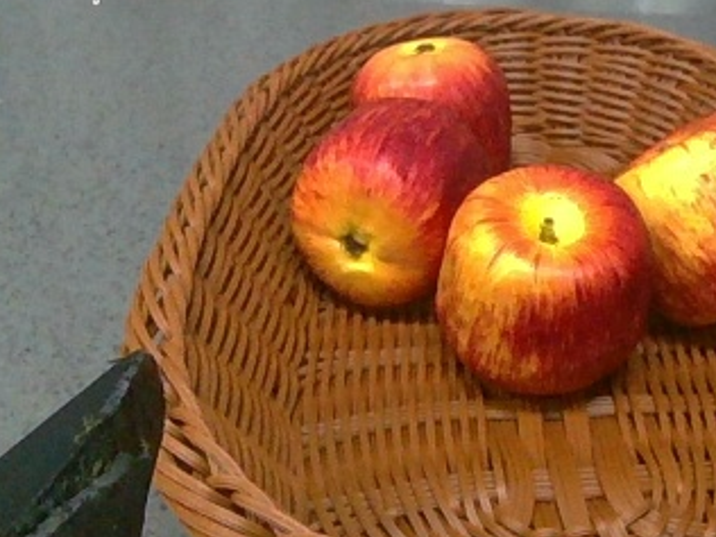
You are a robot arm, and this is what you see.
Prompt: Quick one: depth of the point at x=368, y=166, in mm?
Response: Close to 299 mm.

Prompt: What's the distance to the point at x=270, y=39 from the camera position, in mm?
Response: About 593 mm.

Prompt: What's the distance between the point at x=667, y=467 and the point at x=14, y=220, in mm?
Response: About 294 mm, straight-line.

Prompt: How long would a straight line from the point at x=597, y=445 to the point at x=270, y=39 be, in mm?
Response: 398 mm or so.

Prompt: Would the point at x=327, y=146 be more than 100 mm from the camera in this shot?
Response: Yes

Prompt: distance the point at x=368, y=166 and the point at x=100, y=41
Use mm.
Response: I'd say 356 mm.

